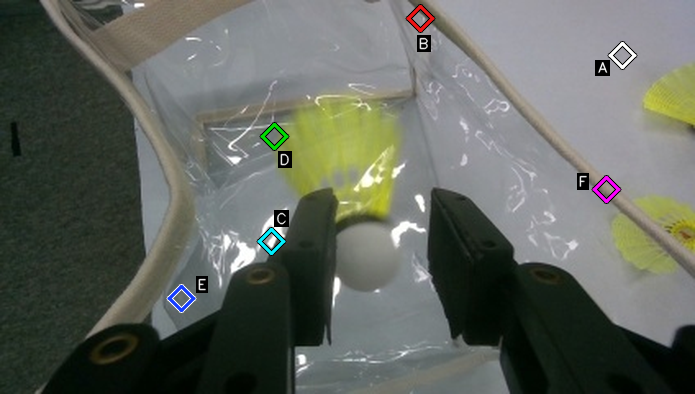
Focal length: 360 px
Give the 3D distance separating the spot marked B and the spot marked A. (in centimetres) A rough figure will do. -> 24
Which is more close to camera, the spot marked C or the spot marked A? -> spot marked C
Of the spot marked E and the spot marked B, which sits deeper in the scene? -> spot marked B
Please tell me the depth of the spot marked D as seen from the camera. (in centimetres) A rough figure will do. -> 31
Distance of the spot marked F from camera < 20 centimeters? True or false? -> False.
